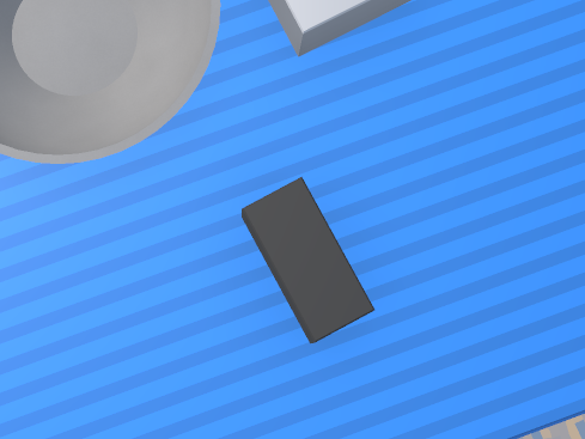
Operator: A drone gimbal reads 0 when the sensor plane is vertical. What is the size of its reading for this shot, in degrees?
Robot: 83
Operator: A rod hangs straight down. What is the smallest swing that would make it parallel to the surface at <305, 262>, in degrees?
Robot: 90
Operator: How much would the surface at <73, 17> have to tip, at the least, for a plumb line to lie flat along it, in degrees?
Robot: 90
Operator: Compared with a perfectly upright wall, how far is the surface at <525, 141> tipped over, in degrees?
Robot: 90
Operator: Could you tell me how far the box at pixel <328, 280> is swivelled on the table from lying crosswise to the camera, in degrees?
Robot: 61
